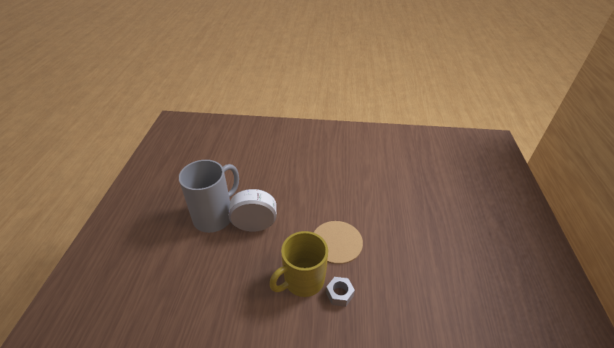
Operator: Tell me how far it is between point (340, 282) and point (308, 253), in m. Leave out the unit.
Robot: 0.071
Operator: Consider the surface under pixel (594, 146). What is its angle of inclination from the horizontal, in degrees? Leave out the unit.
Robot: 90
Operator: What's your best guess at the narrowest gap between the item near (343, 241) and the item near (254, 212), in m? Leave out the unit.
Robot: 0.074
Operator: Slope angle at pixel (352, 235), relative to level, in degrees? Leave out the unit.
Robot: 0
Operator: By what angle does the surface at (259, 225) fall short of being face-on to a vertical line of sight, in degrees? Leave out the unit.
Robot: 90
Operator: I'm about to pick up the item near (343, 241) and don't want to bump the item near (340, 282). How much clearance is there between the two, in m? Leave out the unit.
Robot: 0.037
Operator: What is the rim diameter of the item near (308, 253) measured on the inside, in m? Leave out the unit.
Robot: 0.063
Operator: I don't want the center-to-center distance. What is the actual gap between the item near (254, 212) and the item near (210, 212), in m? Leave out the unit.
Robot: 0.004
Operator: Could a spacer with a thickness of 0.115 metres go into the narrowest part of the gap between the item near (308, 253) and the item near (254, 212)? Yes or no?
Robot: no
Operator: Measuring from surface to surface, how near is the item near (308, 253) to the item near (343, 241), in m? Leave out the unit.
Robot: 0.015
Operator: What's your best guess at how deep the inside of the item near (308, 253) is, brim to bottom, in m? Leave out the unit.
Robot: 0.079
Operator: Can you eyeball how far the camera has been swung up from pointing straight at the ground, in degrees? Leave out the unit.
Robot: 47
